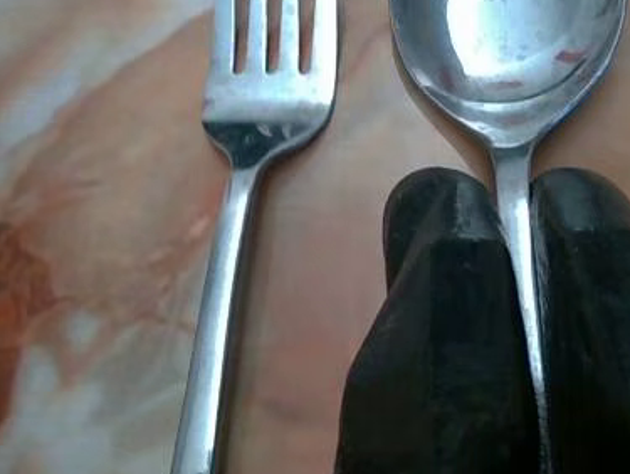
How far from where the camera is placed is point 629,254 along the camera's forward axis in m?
0.074

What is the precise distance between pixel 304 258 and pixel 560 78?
0.057 meters

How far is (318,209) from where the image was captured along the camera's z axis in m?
0.114

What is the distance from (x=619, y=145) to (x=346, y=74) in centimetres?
5.0

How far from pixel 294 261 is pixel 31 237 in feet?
0.150

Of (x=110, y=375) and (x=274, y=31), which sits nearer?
(x=110, y=375)

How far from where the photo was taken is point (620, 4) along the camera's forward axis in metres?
0.118

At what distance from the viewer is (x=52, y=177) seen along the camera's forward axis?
12.6cm

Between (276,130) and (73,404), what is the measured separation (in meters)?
0.053

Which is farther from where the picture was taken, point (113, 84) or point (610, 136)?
point (113, 84)

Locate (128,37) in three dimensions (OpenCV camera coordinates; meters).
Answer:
(-0.037, -0.040, 0.138)

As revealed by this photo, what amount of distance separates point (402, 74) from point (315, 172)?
25 mm

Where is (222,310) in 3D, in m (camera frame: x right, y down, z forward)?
(-0.013, 0.011, 0.104)

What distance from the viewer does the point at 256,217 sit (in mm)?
115

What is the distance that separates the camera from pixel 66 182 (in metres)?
0.125

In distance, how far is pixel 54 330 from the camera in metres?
0.113

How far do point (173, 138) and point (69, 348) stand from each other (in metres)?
0.040

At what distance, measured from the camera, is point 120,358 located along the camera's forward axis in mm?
110

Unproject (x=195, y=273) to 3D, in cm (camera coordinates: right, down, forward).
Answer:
(-1.9, 0.6, 11.4)

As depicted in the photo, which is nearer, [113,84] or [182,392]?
[182,392]

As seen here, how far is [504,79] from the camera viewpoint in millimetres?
120
